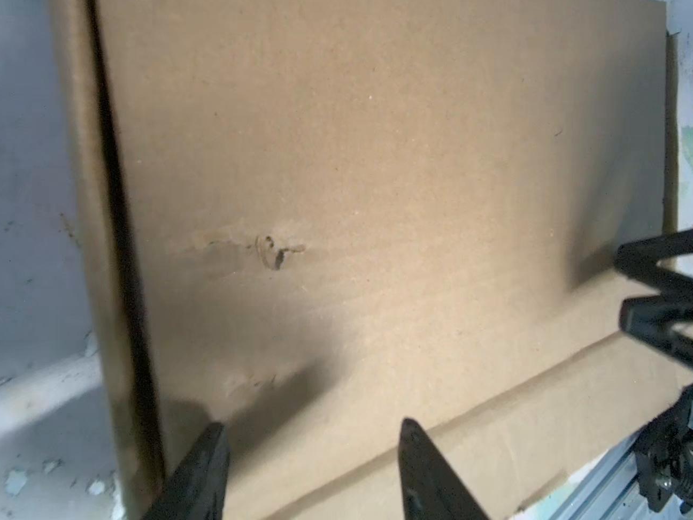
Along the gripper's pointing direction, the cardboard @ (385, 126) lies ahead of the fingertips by 0.060 metres.
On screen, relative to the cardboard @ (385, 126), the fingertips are lower.
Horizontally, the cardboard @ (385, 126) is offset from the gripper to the right.
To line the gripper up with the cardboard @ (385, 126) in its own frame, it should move 0.027 metres to the right and 0.062 metres up.
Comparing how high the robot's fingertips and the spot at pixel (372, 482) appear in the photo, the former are higher.
